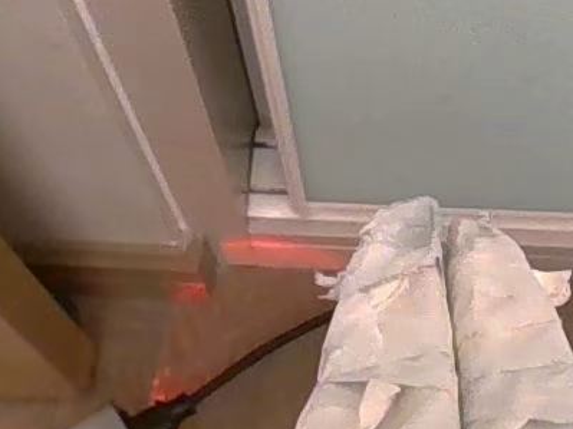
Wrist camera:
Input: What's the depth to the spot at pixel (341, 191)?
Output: Approximately 27.2 in
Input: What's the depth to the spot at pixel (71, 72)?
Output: Approximately 20.9 in
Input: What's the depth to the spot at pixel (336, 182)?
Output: Approximately 26.9 in
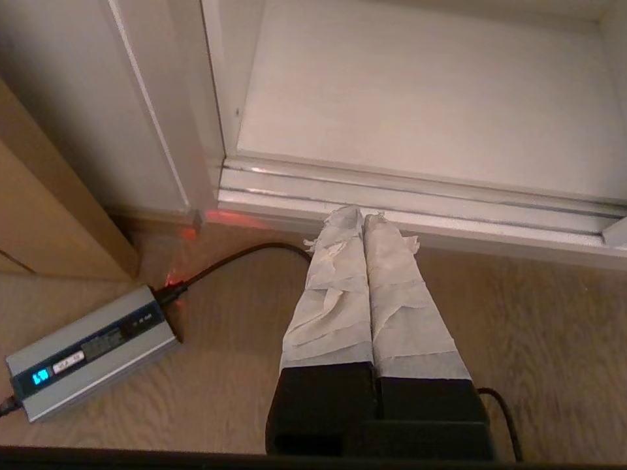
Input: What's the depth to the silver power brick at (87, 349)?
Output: Approximately 23.8 in
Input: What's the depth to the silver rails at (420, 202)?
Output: Approximately 29.2 in
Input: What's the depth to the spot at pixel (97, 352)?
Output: Approximately 23.8 in
